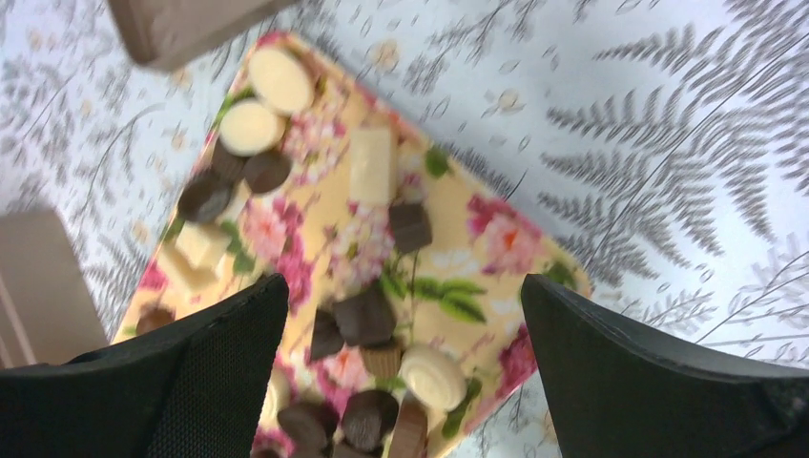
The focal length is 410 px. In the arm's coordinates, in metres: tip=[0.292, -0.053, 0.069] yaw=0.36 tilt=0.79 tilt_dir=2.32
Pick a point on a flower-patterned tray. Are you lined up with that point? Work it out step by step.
Flower-patterned tray: pixel (310, 236)
Where the gripper would land if lowered vertically: (453, 251)
Gap right in the picture ≈ -0.083 m
Gap up in the picture ≈ 0.004 m
Picture right, in the arm's axes = (cos(yaw), sin(yaw)) = (cos(0.36), sin(0.36)) = (0.936, 0.352)
Picture up, in the arm's axes = (-sin(yaw), cos(yaw)) = (-0.352, 0.936)
Move = gap right × picture right + gap up × picture up = -0.083 × (0.936, 0.352) + 0.004 × (-0.352, 0.936) = (-0.079, -0.025) m
Target = tip + move = (0.292, -0.053) + (-0.079, -0.025) = (0.213, -0.078) m
Distance to move = √((-0.079)² + (-0.025)²) = 0.083 m
Lined up (within 0.02 m)? 0.083 ≥ 0.02, so no
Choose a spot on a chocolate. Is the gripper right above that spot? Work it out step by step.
Chocolate: pixel (411, 229)
Where the gripper would land if lowered vertically: (453, 251)
Gap right in the picture ≈ -0.016 m
Gap up in the picture ≈ 0.012 m
Picture right, in the arm's axes = (cos(yaw), sin(yaw)) = (cos(0.36), sin(0.36)) = (0.936, 0.352)
Picture up, in the arm's axes = (-sin(yaw), cos(yaw)) = (-0.352, 0.936)
Move = gap right × picture right + gap up × picture up = -0.016 × (0.936, 0.352) + 0.012 × (-0.352, 0.936) = (-0.019, 0.006) m
Target = tip + move = (0.292, -0.053) + (-0.019, 0.006) = (0.273, -0.047) m
Distance to move = √((-0.019)² + 0.006²) = 0.01992 m
Lined up (within 0.02 m)? 0.01992 < 0.02, so yes
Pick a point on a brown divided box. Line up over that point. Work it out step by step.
Brown divided box: pixel (51, 331)
Where the gripper would land if lowered vertically: (453, 251)
Gap right in the picture ≈ -0.304 m
Gap up in the picture ≈ -0.077 m
Picture right, in the arm's axes = (cos(yaw), sin(yaw)) = (cos(0.36), sin(0.36)) = (0.936, 0.352)
Picture up, in the arm's axes = (-sin(yaw), cos(yaw)) = (-0.352, 0.936)
Move = gap right × picture right + gap up × picture up = -0.304 × (0.936, 0.352) + (-0.077) × (-0.352, 0.936) = (-0.257, -0.179) m
Target = tip + move = (0.292, -0.053) + (-0.257, -0.179) = (0.035, -0.232) m
Distance to move = √((-0.257)² + (-0.179)²) = 0.313 m
Lined up to begin with (within 0.02 m)? 0.313 ≥ 0.02, so no
